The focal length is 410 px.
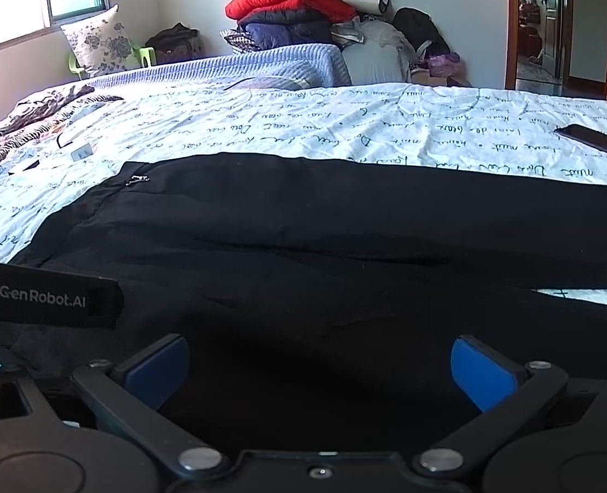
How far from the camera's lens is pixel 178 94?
0.878 meters

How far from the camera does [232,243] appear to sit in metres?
0.316

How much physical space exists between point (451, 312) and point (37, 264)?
360 millimetres

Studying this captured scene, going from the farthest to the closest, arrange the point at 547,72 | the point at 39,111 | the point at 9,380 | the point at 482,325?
the point at 547,72
the point at 39,111
the point at 482,325
the point at 9,380

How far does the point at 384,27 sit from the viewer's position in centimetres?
208.2

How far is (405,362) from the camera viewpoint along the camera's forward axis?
0.202m

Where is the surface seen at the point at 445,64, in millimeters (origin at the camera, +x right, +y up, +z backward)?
(823, 1076, -2130)

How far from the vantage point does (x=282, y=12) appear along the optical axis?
1.858 metres

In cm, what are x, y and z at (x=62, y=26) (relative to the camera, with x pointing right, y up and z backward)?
(-155.2, 139.0, -198.1)

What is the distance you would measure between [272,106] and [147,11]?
280.7cm

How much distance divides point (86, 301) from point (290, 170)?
1.013 feet

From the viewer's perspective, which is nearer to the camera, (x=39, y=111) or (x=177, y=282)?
(x=177, y=282)

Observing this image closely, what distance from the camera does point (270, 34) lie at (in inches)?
74.41

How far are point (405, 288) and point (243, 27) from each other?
223.3cm

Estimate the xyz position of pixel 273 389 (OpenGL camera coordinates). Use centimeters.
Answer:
(-1.6, -7.3, -20.0)

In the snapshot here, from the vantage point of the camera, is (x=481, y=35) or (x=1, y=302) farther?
(x=481, y=35)

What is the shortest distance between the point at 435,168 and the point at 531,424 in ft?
1.180

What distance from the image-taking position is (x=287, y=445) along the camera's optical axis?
17.1 cm

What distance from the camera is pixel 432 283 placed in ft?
0.827

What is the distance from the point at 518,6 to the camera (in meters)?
1.997

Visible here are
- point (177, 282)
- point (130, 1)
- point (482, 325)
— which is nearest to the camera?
point (482, 325)

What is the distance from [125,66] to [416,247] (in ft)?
8.493

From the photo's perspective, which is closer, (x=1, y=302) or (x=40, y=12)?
(x=1, y=302)
